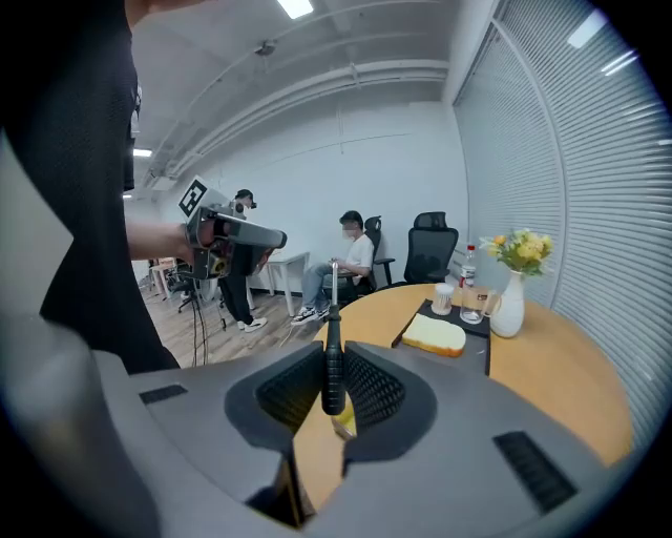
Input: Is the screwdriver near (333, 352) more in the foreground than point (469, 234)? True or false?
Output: true
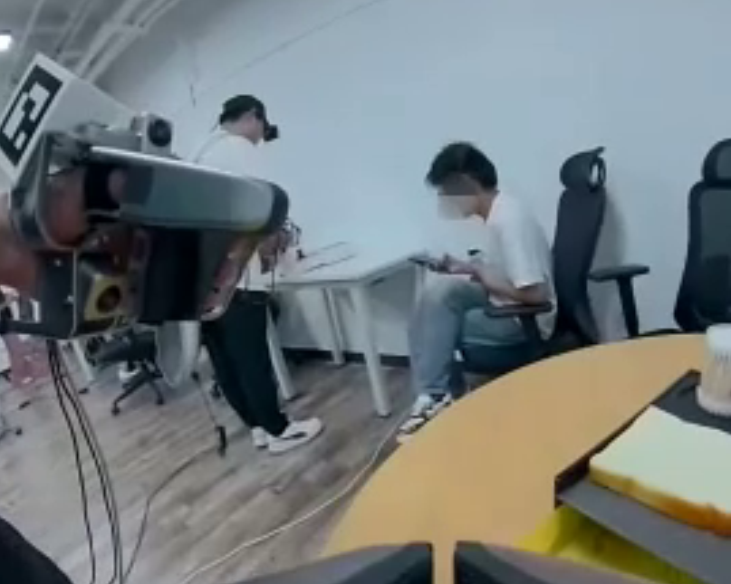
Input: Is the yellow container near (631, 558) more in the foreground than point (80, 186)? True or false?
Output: false
